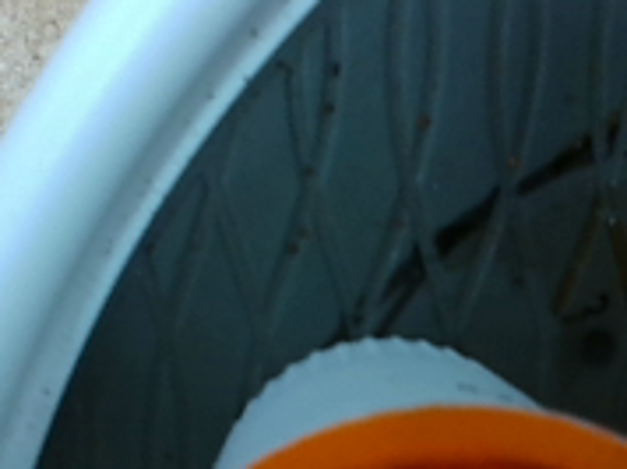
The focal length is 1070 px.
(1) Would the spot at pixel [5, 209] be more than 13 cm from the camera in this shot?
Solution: No.
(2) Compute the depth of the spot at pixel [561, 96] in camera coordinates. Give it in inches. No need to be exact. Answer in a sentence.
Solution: Seen from the camera, the spot at pixel [561, 96] lies at a depth of 4 in.
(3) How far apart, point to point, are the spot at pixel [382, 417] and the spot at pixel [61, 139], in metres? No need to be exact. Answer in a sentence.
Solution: In the real scene, the spot at pixel [382, 417] and the spot at pixel [61, 139] are separated by 0.05 m, point to point.
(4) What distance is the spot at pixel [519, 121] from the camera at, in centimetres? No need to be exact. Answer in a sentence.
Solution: The camera sees the spot at pixel [519, 121] at a depth of 11 cm.
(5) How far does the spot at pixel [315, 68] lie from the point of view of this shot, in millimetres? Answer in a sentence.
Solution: The range from the camera to the spot at pixel [315, 68] is 107 mm.
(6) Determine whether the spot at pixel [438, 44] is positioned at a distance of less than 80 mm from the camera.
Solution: No.
